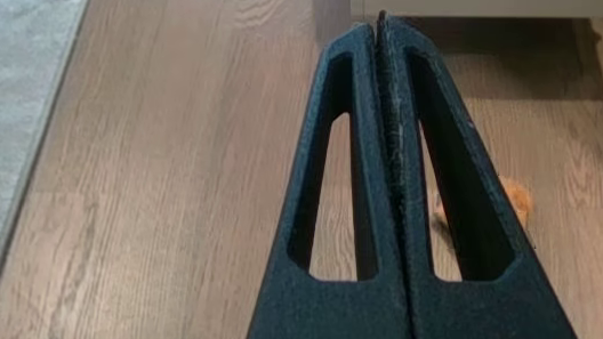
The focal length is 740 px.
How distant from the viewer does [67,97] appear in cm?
117.3

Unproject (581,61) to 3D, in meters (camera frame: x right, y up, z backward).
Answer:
(0.441, 0.173, -1.144)

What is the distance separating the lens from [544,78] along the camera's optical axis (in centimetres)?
113.3

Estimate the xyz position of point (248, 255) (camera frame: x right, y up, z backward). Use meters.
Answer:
(-0.075, -0.112, -1.018)

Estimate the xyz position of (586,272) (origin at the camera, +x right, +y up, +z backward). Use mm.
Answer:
(367, -131, -968)

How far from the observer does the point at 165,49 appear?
3.977ft

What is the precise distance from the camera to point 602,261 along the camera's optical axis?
971mm

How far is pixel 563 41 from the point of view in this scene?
116.9cm

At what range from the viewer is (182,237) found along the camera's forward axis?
1037mm

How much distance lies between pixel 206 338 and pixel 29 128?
44.7 cm

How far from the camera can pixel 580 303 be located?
949 mm

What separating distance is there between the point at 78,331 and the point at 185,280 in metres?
0.149

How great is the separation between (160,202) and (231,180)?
10.5 cm

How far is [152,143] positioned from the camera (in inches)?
44.11

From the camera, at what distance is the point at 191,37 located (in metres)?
1.224
